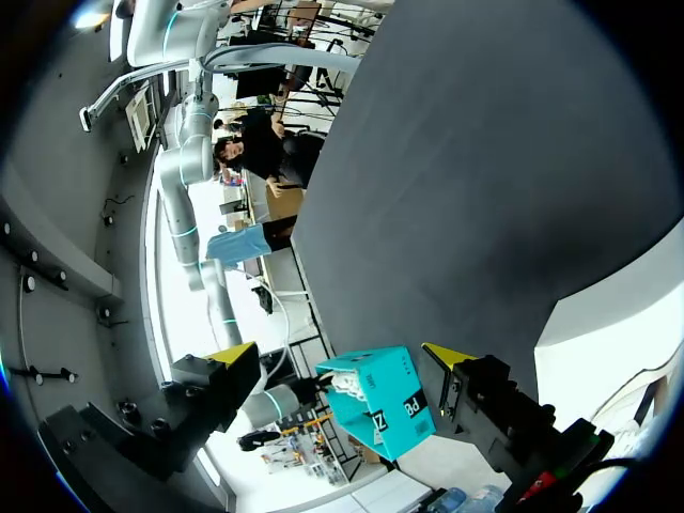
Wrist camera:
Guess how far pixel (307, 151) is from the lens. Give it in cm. 154.3
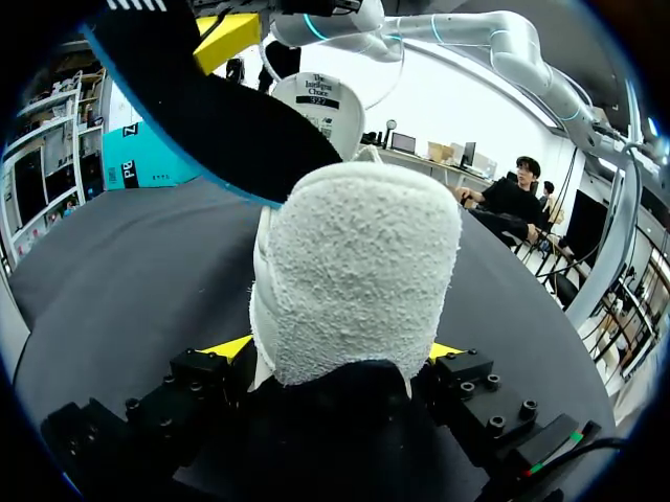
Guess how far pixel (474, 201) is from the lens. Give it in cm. 144.3
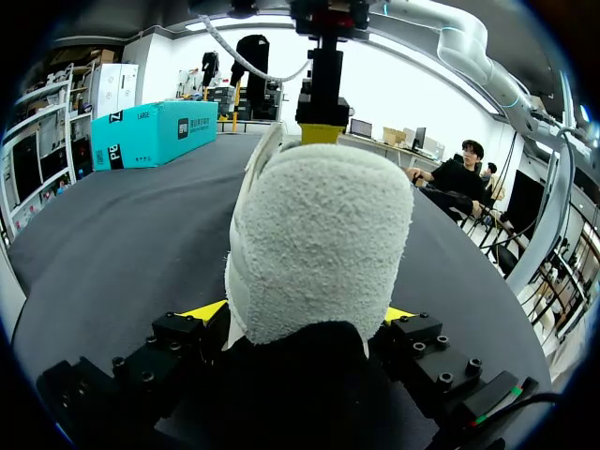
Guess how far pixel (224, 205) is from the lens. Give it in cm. 24.6
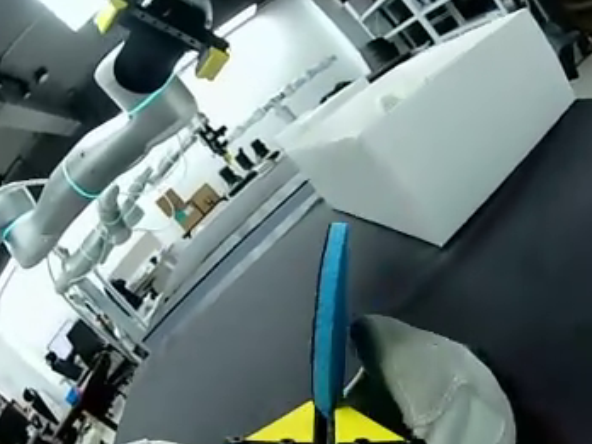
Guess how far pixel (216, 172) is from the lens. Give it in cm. 425.7
